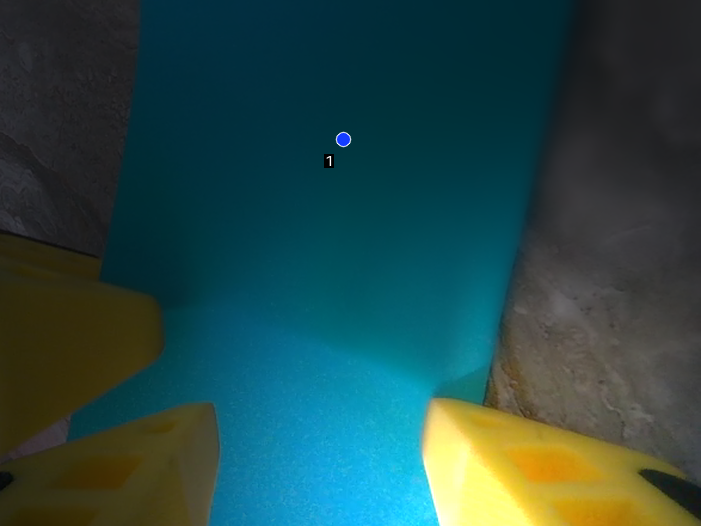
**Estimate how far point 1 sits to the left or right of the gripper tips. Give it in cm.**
Right by 0.3 cm

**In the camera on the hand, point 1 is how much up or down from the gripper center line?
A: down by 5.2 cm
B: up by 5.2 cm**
B

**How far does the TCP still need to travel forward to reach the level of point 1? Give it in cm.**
1.9 cm

